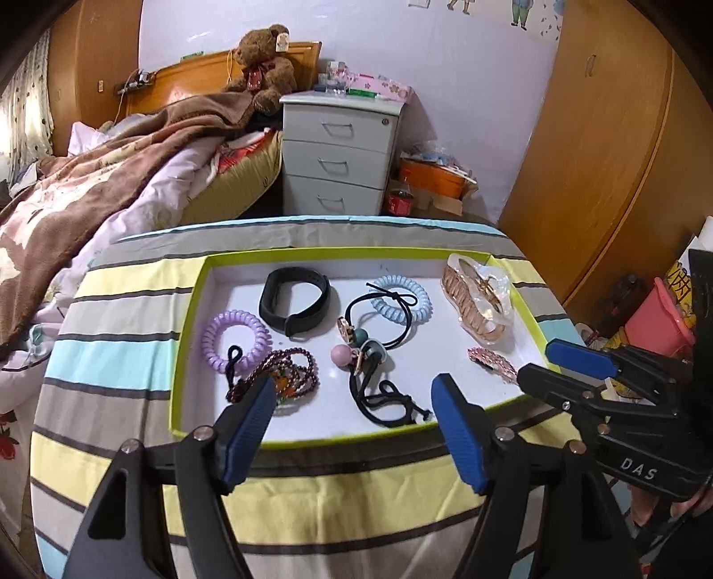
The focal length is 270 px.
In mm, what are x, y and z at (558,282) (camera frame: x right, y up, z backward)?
(627, 73, -663)

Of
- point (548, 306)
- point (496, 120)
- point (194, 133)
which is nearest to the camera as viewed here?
point (548, 306)

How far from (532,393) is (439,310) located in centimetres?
12.4

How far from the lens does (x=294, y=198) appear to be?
996 mm

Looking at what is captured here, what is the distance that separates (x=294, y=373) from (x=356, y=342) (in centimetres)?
4.9

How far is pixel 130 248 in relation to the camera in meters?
0.251

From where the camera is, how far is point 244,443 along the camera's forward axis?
0.076m

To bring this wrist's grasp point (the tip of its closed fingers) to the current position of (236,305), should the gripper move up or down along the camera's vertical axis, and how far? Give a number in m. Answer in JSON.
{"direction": "up", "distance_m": 0.035}

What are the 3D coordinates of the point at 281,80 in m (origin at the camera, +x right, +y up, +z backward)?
(-0.267, 0.850, -0.742)

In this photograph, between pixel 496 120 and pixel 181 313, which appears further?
pixel 496 120

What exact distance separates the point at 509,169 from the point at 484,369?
4.386 feet

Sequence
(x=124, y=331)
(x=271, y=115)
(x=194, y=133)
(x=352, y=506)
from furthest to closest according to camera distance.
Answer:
(x=271, y=115) > (x=194, y=133) > (x=124, y=331) > (x=352, y=506)

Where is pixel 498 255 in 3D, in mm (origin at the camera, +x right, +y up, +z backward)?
(193, 68, -322)

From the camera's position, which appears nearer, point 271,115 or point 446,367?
point 446,367

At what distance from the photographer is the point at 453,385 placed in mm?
102

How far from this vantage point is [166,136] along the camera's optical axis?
2.031 feet

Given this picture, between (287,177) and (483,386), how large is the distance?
0.982m

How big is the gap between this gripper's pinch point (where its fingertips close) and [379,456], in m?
0.067

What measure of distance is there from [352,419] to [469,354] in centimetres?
11.0

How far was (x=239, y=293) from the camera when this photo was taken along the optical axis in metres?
0.223

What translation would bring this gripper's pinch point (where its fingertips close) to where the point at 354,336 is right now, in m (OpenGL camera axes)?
(0.002, 0.013, -0.064)

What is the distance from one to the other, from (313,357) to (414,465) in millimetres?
103

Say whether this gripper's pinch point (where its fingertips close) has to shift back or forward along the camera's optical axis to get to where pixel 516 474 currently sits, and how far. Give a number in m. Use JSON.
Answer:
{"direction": "back", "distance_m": 0.076}

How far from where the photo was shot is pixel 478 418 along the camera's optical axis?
0.082 metres

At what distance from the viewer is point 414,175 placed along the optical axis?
1.039m

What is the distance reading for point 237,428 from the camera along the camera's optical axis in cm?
7.6

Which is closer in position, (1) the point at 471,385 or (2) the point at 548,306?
(1) the point at 471,385
